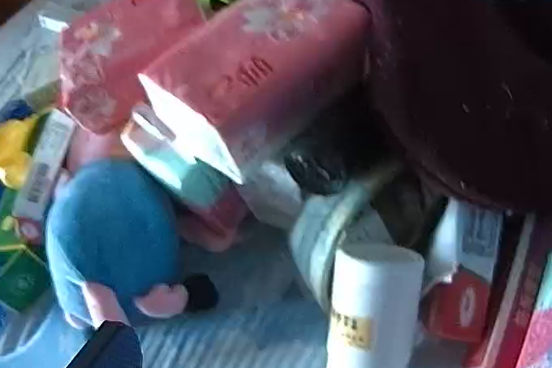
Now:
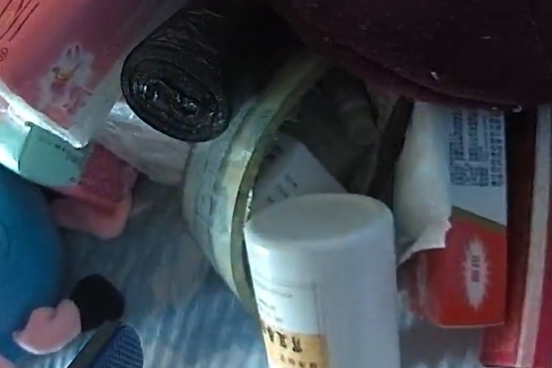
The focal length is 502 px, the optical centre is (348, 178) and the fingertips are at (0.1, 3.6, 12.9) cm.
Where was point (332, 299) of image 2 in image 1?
[383, 301]
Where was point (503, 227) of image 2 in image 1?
[489, 283]
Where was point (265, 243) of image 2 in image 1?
[351, 259]
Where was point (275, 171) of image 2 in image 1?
[359, 225]
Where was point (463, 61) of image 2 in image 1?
[484, 179]
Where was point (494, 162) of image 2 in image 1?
[490, 242]
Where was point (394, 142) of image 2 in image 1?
[432, 221]
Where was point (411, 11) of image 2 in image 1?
[458, 146]
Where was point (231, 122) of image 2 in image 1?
[343, 189]
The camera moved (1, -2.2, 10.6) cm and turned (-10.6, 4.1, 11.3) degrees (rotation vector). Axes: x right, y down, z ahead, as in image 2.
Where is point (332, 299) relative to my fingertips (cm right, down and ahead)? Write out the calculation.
In image 1: (383, 301)
Lens distortion: small
Corrected for the turn = (383, 301) rotated by (10.6, -4.1, -11.3) degrees = (360, 201)
Parallax in y = 201 - 299 = -98 px
Pixels from centre = 201 - 178 = 23 px
Depth = (focal length × move down - pixels from centre × move ahead) / parallax = (502 × (-2.2) - 23 × 10.6) / (-98) = (-1104.4 - 243.8) / (-98) = -1348.2 / (-98) = 13.8 cm
Right of the camera = (x - centre x) × depth / focal length = (332 - 348) × 13.8 / 502 = -0.4 cm
Down from the camera = (y - centre y) × depth / focal length = (299 - 178) × 13.8 / 502 = 3.3 cm
From the fingertips = (right, down, depth) - fingertips = (-0.4, 3.3, 13.8) - (0.1, 3.6, 12.9) = (-0.5, -0.3, 0.9) cm
Between the fingers? maybe
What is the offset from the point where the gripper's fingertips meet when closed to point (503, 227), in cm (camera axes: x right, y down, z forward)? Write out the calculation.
In image 1: (489, 283)
Lens distortion: small
Corrected for the turn = (489, 283) rotated by (10.6, -4.1, -11.3) degrees = (457, 163)
Parallax in y = 163 - 227 = -64 px
Pixels from centre = 163 - 178 = -15 px
Depth = (focal length × move down - pixels from centre × move ahead) / parallax = (502 × (-2.2) - (-15) × 10.6) / (-64) = (-1104.4 - (-159)) / (-64) = -945.4 / (-64) = 14.8 cm
Right of the camera ≈ 4.7 cm
Down from the camera ≈ 1.5 cm
From the fingertips = (right, down, depth) - fingertips = (4.7, 1.5, 14.8) - (0.1, 3.6, 12.9) = (4.6, -2.1, 1.9) cm
Between the fingers? no
